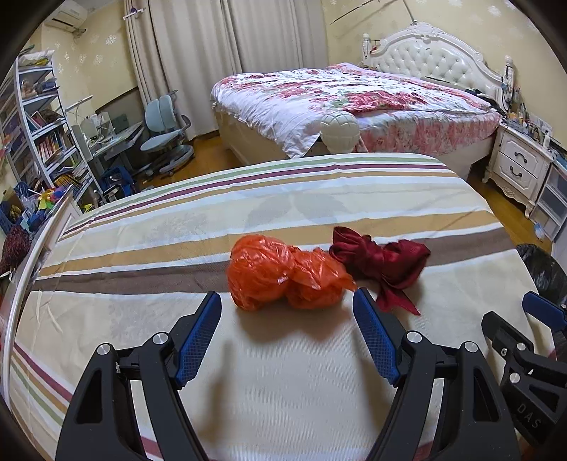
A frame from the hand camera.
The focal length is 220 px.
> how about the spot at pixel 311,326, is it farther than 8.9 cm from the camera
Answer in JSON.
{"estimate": true}
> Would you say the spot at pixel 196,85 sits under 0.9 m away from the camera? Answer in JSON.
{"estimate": false}
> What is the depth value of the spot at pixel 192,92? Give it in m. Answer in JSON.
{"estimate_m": 1.921}
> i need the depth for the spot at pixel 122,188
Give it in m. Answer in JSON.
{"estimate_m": 1.222}
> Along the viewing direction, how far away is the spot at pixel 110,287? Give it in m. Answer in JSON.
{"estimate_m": 0.169}
